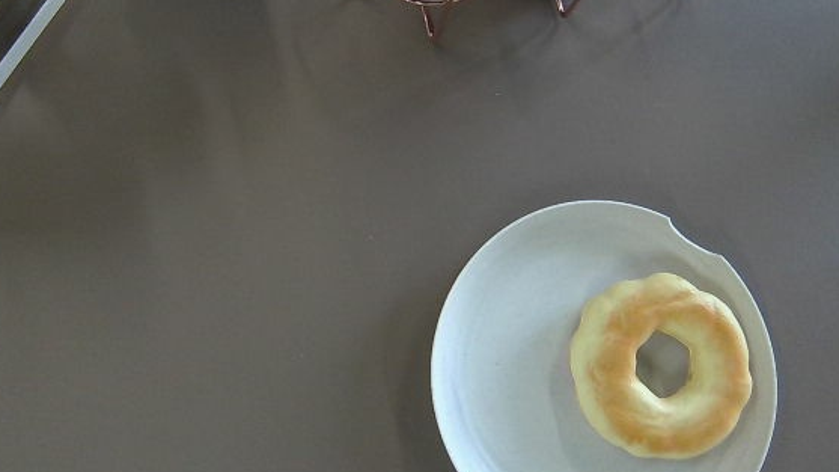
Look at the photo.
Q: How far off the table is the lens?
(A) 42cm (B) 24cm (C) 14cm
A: (A) 42cm
